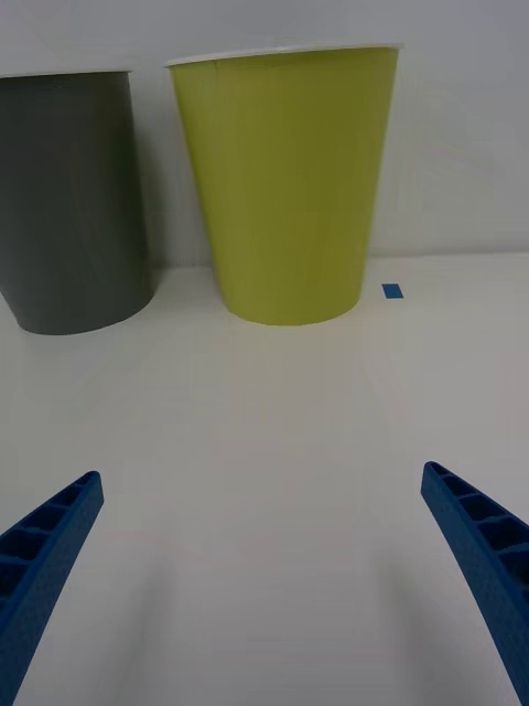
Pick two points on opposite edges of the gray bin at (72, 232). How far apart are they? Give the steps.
True size ≈ 22.8 cm
Edges: (65, 74), (78, 331)
Apparent size = √((78 - 65)² + (331 - 74)²) = 257 px
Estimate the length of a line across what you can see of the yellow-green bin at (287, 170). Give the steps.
True size ≈ 22.7 cm
Edges: (282, 49), (293, 324)
Apparent size = √((293 - 282)² + (324 - 49)²) = 275 px
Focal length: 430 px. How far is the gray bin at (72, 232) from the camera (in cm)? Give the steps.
Depth = focal length · true size / apparent size = 430 · 22.8 / 257 = 38.1 cm
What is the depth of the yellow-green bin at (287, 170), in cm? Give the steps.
Depth = focal length · true size / apparent size = 430 · 22.7 / 275 = 35.5 cm
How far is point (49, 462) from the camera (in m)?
0.297
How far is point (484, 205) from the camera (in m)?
0.532
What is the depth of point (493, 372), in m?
0.350
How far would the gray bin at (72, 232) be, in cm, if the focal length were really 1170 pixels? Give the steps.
Depth = focal length · true size / apparent size = 1170 · 22.8 / 257 = 103.8 cm
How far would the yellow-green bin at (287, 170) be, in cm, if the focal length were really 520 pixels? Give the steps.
Depth = focal length · true size / apparent size = 520 · 22.7 / 275 = 42.9 cm
